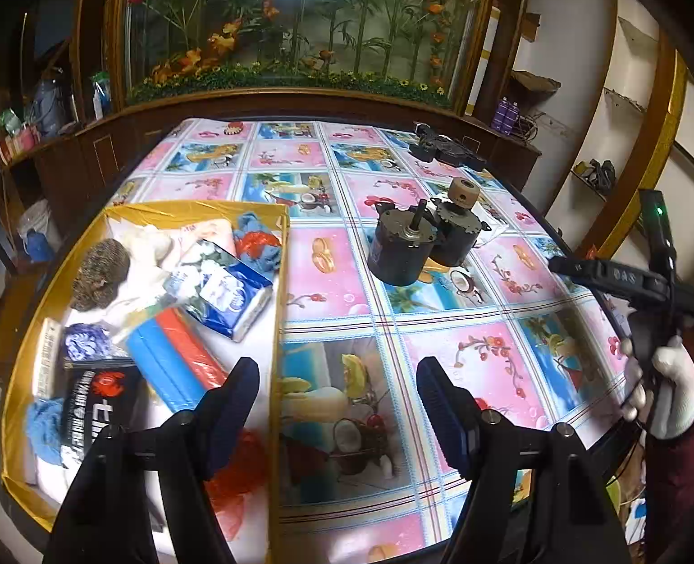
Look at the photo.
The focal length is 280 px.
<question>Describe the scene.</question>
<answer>A table with a colorful patterned cloth holds a yellow-edged box of mixed household items on the left and dark cylindrical devices farther back. A gloved hand holds a black device on the right, and black gripper jaws show in the foreground. Behind the table is a glass panel with plants and orange flowers.</answer>
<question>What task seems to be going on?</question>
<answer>Someone seems to be using hand-held grippers to handle the assorted items in a box on a table.</answer>
<question>Calculate the distance from the brown scrubber at (101,274) to pixel (252,256). Report lengths in cm. Reply in plain English.</question>
<answer>About 13.9 centimeters apart.</answer>
<question>From pixel (201,273), how far is the blue tissue pack at (229,299), in cm? Reply in plain English.</question>
<answer>roughly 2.9 centimeters</answer>
<question>Which is at a greater distance from the camera, pixel (180,84) or pixel (201,273)? Reply in plain English.</question>
<answer>Pixel (180,84) sits farther back.</answer>
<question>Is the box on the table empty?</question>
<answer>No, it holds various items.</answer>
